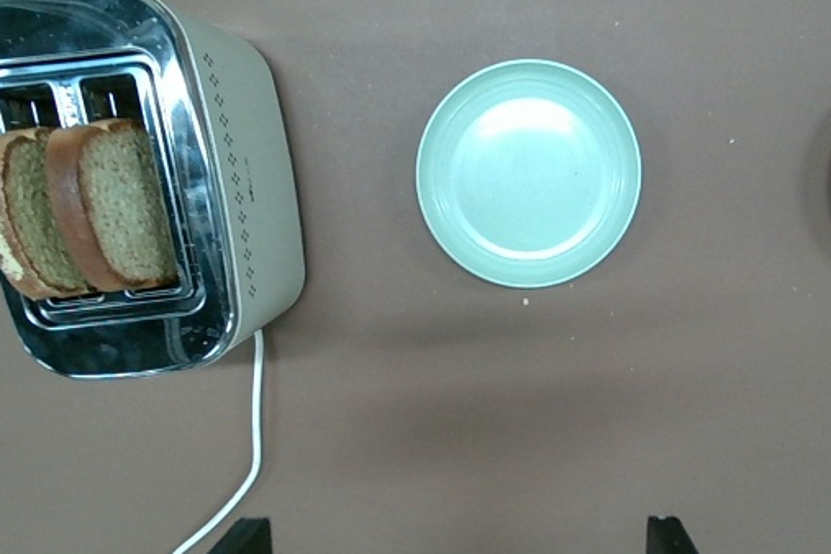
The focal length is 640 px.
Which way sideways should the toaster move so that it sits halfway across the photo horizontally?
right
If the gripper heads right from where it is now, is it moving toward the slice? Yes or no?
no
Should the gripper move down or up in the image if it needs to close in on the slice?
up
